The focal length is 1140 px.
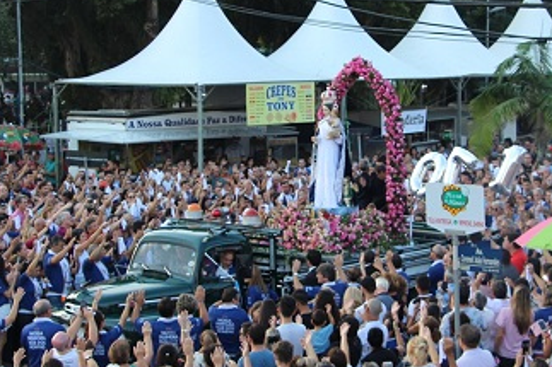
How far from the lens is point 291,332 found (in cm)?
968

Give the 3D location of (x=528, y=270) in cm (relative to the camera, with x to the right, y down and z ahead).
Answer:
(287, 99, 1289)

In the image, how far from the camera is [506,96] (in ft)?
101

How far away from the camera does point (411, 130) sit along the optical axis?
31.0 meters

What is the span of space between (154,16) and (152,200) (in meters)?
20.7

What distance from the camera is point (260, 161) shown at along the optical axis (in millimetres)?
34042

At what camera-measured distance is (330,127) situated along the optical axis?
17825 millimetres

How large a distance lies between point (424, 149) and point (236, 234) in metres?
21.6

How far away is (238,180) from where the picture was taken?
24.1 meters

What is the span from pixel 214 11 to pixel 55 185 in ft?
21.4

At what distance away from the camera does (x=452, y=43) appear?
3827cm

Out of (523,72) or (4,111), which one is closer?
(523,72)

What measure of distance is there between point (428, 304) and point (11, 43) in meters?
31.5

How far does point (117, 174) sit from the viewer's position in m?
25.5

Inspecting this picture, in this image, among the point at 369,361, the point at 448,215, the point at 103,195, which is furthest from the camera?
the point at 103,195

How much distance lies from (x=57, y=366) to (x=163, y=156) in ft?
79.2

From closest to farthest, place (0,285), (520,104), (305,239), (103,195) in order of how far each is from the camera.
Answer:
(0,285) < (305,239) < (103,195) < (520,104)

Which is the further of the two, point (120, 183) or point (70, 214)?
point (120, 183)

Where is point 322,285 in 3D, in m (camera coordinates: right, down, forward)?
(0.49, 1.09, 12.17)

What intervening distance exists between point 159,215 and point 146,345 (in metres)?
11.2

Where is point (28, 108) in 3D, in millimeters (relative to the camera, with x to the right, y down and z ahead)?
(-10033, -3047, 46364)

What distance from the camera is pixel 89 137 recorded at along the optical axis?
3065 centimetres

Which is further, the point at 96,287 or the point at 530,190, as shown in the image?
the point at 530,190
